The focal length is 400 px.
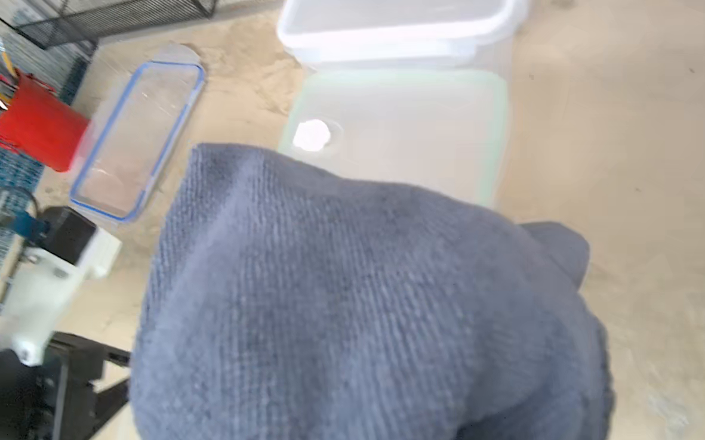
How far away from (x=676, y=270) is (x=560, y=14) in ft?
0.889

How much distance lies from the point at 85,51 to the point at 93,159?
25.8 cm

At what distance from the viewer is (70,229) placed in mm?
263

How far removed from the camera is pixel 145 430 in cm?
6.2

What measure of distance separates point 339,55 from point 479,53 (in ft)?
0.408

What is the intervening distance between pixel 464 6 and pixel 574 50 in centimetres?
15.2

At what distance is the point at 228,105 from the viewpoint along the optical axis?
0.585 metres

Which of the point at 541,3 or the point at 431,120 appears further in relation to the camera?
the point at 541,3

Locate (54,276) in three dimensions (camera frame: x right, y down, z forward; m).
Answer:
(-0.196, 0.035, 0.255)

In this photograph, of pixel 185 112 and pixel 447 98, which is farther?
pixel 185 112

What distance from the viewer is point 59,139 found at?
593 millimetres

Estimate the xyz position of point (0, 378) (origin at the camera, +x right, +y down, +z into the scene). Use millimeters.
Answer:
(-209, 88, 228)

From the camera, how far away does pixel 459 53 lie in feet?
1.124

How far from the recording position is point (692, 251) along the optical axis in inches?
12.72

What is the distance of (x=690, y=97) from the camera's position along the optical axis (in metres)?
0.367

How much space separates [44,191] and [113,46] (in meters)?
0.297

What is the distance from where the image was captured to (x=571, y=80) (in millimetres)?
410

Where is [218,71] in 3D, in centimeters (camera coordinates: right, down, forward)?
(-21.1, -21.7, 62.5)

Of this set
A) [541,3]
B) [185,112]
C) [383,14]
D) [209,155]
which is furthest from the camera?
[185,112]

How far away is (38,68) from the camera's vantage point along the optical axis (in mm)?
678

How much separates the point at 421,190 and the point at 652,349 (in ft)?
1.066

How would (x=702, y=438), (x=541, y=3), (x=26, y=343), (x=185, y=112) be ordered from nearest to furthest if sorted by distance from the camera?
(x=26, y=343)
(x=702, y=438)
(x=541, y=3)
(x=185, y=112)

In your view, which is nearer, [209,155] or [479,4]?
[209,155]
